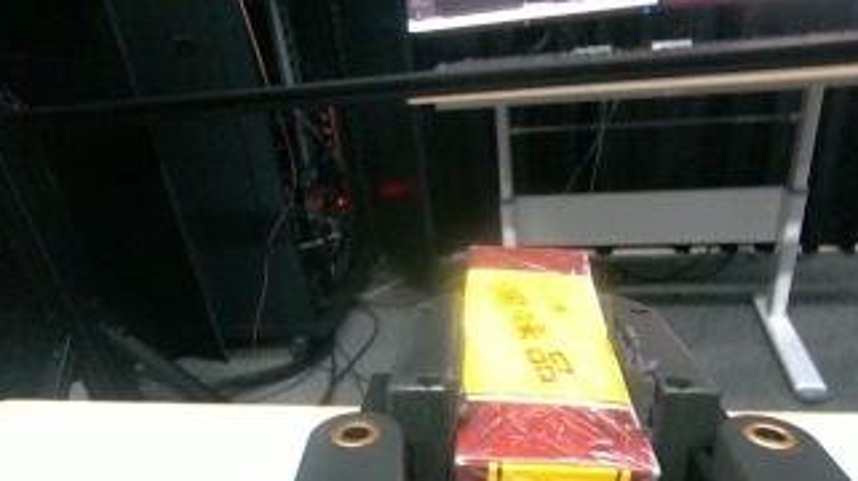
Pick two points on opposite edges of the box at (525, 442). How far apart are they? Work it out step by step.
Actual span ≈ 2.3 cm
Opposite edges: (455, 442), (648, 442)
Apparent span = 648 - 455 = 193 px
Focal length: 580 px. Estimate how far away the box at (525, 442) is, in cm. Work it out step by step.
Distance = focal length × actual span / apparent span = 580 × 2.3 / 193 = 6.9 cm
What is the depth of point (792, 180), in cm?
150.0
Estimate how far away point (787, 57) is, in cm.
91.8
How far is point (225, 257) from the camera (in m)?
1.634
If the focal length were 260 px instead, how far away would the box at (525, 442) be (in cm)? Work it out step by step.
Distance = focal length × actual span / apparent span = 260 × 2.3 / 193 = 3.1 cm
